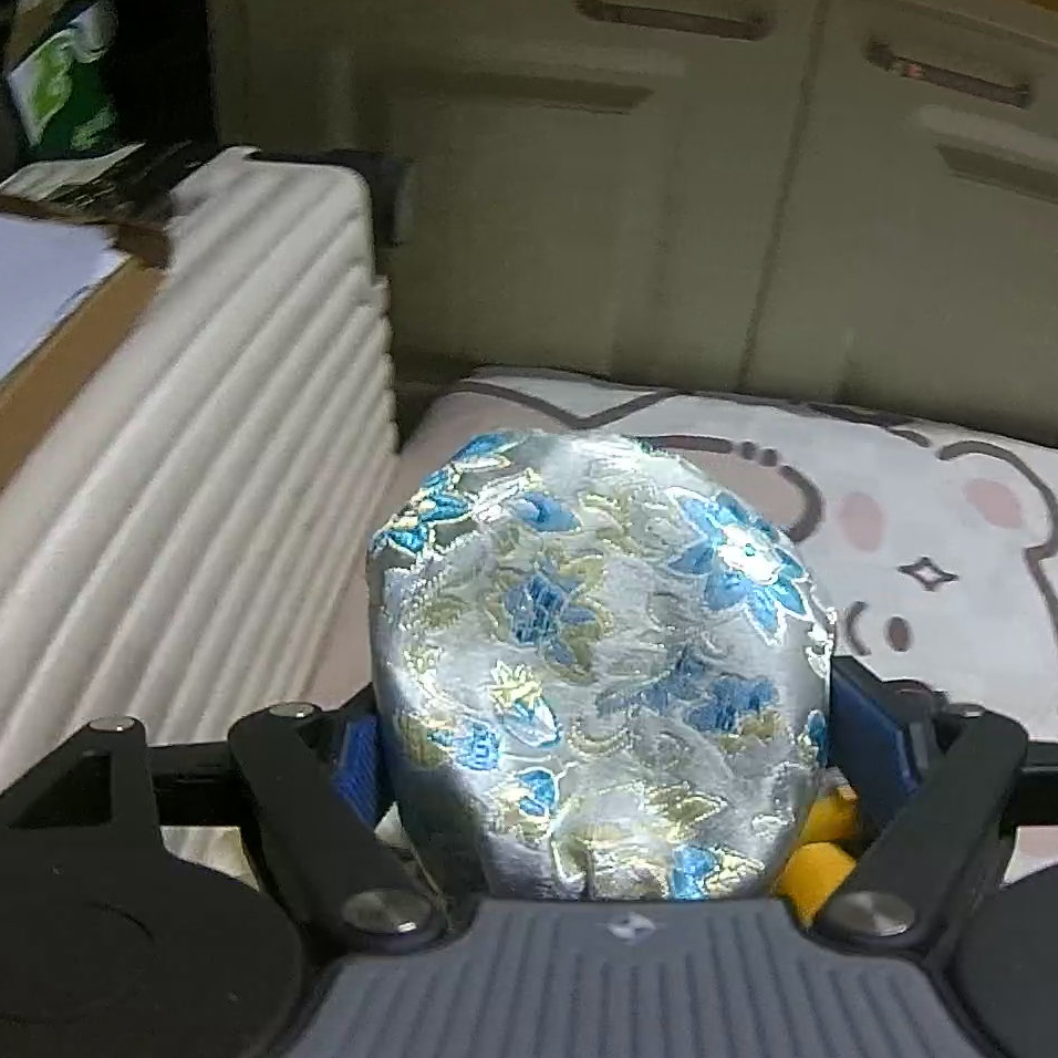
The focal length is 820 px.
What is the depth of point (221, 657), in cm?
26.7
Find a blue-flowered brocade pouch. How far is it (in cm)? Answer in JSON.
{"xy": [603, 652], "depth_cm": 11.1}
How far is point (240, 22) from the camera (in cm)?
38.1
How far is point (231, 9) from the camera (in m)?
0.375
